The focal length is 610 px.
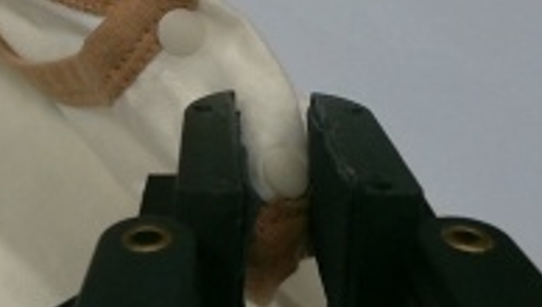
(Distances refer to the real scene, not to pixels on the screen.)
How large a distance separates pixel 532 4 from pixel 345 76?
3.73 inches

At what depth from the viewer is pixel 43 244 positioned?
0.17m

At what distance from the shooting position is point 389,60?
0.23 meters

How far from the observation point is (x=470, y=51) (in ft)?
0.78

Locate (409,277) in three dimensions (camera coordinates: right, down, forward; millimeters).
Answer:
(17, 15, 77)

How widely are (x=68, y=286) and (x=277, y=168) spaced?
9.8 cm

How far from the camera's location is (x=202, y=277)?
0.251ft

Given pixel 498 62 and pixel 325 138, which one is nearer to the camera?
pixel 325 138

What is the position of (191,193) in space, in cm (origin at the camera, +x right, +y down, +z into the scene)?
(-1.0, 0.5, 7.4)

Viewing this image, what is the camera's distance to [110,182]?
18.5 centimetres

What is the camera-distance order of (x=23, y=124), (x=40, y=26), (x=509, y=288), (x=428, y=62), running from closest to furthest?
(x=509, y=288), (x=40, y=26), (x=23, y=124), (x=428, y=62)

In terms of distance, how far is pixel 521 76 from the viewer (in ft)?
0.77

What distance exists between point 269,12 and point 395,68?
0.05 m

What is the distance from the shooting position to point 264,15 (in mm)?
231

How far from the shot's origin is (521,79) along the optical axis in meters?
0.23

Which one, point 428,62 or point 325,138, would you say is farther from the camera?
point 428,62

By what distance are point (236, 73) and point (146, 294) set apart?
4.6cm

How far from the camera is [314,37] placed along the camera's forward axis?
228 millimetres

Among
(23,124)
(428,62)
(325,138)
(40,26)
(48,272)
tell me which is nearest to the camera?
(325,138)

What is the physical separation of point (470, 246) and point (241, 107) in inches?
1.66

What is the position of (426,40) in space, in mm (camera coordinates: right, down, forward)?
(59, -44, 237)

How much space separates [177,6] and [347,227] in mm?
45

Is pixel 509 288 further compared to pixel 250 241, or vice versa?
pixel 250 241
